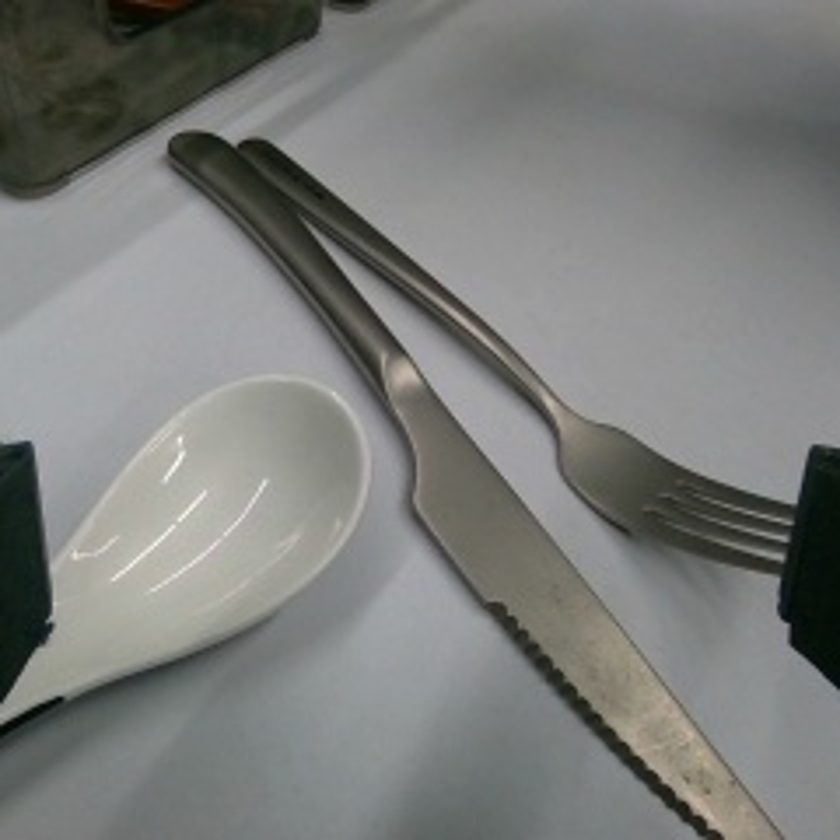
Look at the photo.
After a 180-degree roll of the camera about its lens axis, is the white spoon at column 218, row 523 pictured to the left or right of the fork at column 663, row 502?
Right
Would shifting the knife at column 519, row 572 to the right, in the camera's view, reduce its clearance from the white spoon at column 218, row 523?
No
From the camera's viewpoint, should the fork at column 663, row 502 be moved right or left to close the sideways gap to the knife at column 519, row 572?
Left
